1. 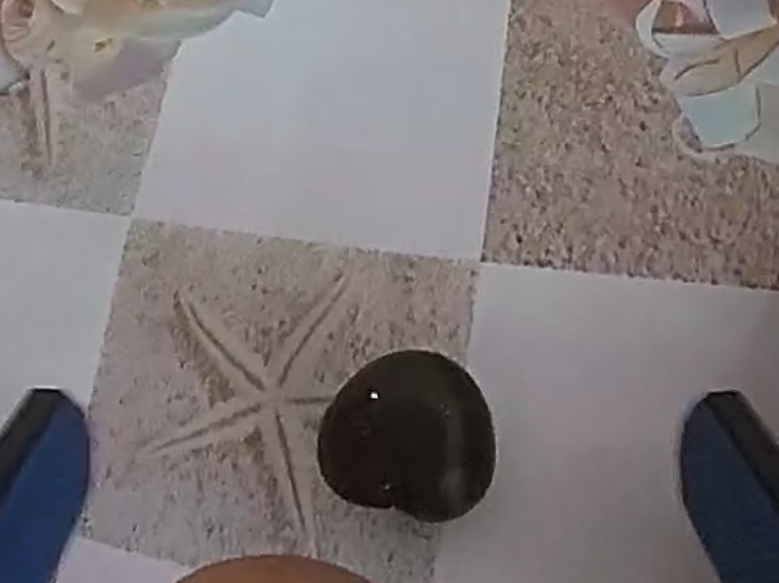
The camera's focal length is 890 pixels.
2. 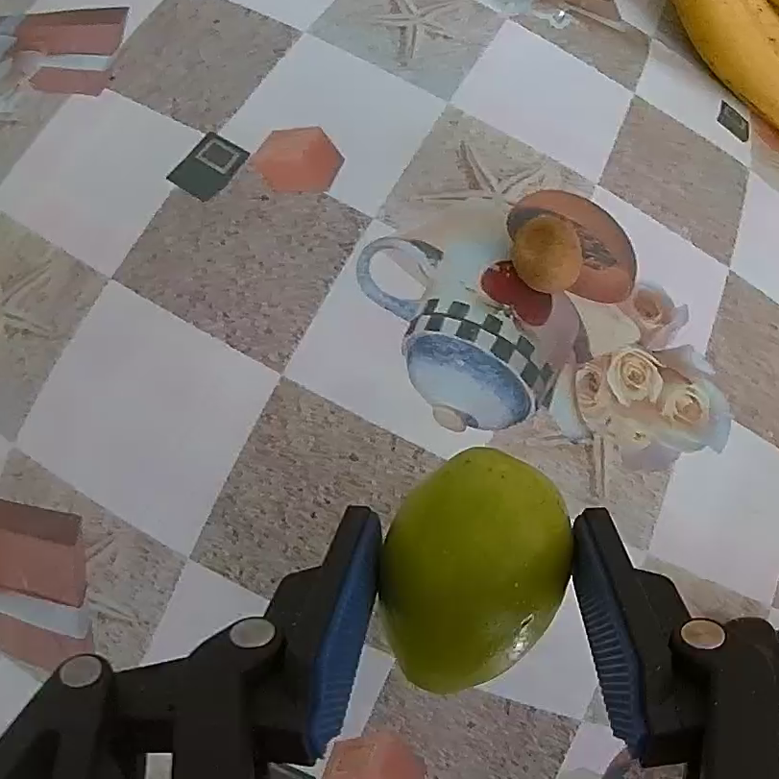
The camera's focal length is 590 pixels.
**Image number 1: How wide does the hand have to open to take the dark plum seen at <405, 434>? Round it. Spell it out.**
Three centimetres

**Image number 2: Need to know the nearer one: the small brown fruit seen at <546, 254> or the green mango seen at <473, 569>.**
The green mango

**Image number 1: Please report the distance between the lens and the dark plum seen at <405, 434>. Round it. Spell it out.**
Thirteen centimetres

